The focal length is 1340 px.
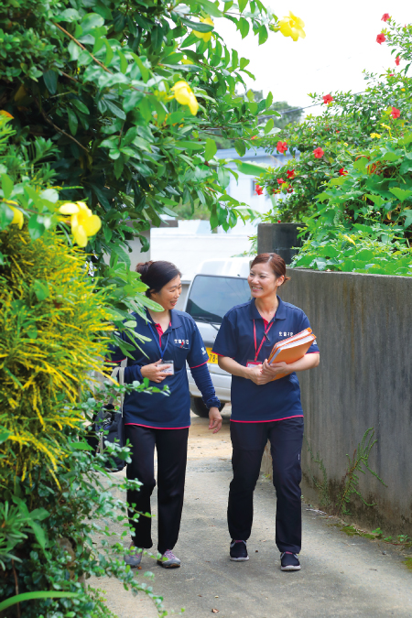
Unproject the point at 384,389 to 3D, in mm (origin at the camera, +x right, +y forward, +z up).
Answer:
(1196, 8922, -538)

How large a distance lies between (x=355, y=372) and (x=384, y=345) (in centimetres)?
59

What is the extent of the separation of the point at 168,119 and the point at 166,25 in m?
0.78

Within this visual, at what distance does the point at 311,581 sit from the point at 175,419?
132 cm

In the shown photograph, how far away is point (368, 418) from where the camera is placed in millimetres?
9211

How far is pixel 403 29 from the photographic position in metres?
16.2

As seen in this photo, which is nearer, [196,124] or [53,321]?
[53,321]

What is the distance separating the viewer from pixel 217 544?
920cm

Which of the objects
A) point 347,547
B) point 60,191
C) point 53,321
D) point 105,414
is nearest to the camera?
point 53,321

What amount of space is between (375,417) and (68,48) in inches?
222

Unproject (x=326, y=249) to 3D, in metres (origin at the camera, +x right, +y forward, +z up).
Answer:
(0.99, 10.93, 0.49)

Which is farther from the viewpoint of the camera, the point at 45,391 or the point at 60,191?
the point at 60,191

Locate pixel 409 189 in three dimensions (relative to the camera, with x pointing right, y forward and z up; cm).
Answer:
(171, 1124, 100)

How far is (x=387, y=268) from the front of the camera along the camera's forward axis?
9.38 meters

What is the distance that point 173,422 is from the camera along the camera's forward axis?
27.3 ft

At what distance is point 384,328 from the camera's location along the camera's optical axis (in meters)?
8.91

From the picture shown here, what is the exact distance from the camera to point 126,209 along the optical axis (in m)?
5.37

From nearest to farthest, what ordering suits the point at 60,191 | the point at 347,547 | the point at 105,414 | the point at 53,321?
1. the point at 53,321
2. the point at 60,191
3. the point at 105,414
4. the point at 347,547

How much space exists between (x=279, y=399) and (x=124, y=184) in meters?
3.69

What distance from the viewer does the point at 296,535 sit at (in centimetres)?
827

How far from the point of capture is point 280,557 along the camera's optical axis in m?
8.59

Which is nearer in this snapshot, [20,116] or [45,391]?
[45,391]

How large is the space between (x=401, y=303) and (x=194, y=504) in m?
3.22
